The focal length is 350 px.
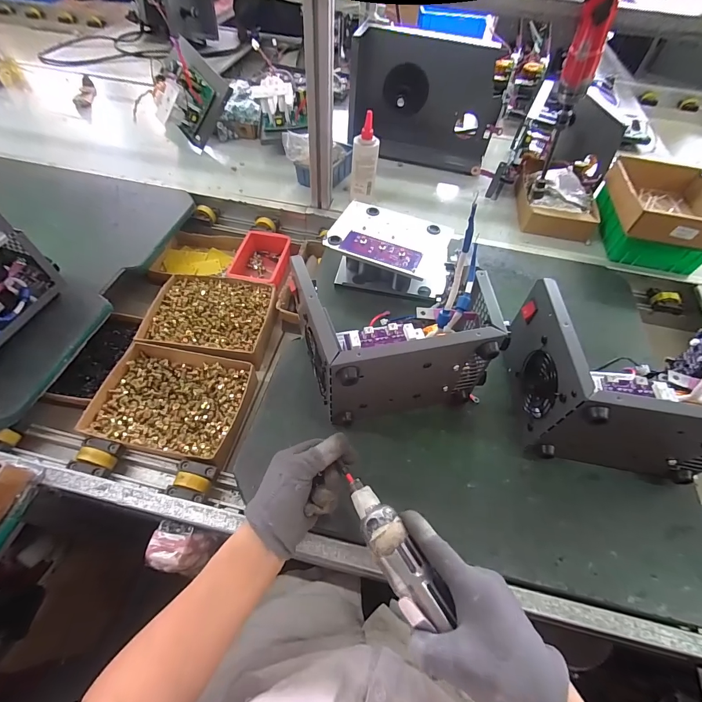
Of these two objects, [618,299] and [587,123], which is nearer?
[618,299]

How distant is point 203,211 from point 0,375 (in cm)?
48.2

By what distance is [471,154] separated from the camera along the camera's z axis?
35.58 inches

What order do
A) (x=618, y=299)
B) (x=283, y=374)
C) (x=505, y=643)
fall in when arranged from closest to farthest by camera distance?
(x=505, y=643)
(x=283, y=374)
(x=618, y=299)

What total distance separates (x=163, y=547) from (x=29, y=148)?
120.3cm

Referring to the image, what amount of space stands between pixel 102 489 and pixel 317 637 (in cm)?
32.5

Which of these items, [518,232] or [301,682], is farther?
[518,232]

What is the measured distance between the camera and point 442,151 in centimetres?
90.7

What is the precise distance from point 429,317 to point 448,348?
6.0 cm

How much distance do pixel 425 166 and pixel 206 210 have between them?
0.56 m

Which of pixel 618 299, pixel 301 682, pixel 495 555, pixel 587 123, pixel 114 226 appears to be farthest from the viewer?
pixel 587 123

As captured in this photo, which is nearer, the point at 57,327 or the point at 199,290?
the point at 57,327

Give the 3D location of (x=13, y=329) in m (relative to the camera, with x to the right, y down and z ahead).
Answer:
(-0.509, -0.033, 0.534)

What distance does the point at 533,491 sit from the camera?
0.45 metres

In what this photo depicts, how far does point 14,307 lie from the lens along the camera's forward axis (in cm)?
54.1

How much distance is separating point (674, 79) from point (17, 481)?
6.808 feet

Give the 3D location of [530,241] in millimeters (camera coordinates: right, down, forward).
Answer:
(382, -234, 754)

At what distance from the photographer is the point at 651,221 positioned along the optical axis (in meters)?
0.62

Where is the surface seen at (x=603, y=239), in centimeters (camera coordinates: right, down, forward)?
(53.6, -23.8, 75.4)

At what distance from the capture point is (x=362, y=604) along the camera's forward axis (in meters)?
0.49

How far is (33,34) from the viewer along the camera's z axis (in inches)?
61.97

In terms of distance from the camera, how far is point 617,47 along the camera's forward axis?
51.22 inches

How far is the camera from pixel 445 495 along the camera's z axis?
44.6cm
